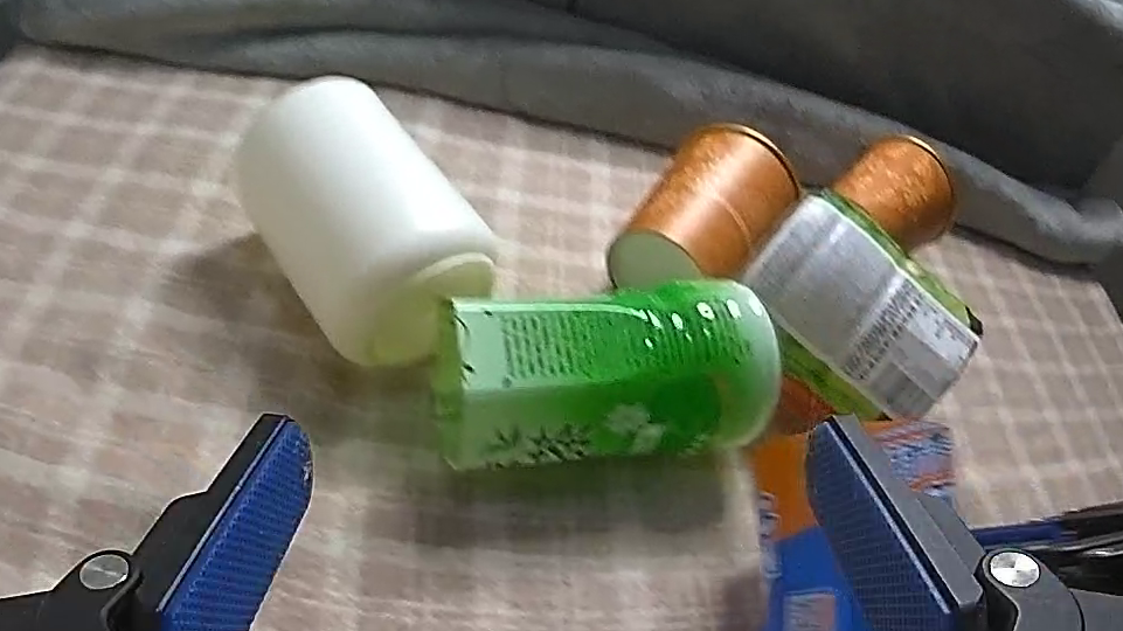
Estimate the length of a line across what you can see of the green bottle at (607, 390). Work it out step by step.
Actual size ≈ 5.5 cm
Opposite edges: (600, 296), (612, 456)
Size in the image = √((612 - 600)² + (456 - 296)²) = 160 px
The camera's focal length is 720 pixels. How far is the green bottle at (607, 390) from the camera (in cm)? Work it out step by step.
Distance from the camera = focal length · actual size / size in the image = 720 · 5.5 / 160 = 24.8 cm
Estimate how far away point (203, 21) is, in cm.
35.9
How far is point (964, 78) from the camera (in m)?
0.460
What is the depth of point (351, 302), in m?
0.231
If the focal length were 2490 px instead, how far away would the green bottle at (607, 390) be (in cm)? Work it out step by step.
Distance from the camera = focal length · actual size / size in the image = 2490 · 5.5 / 160 = 85.6 cm
